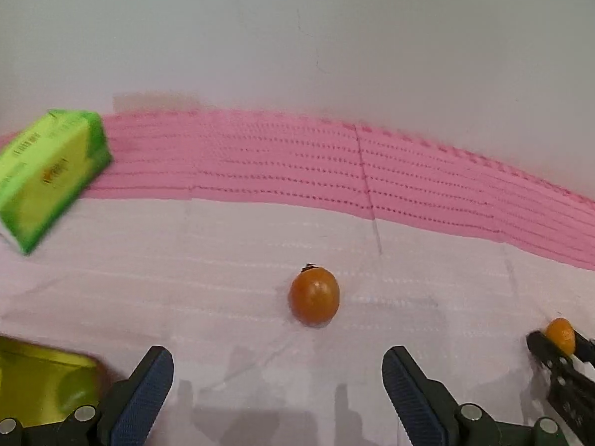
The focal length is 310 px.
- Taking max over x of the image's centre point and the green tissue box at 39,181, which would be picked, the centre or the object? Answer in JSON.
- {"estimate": "the centre"}
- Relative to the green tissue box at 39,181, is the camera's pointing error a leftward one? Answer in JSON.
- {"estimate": "no"}
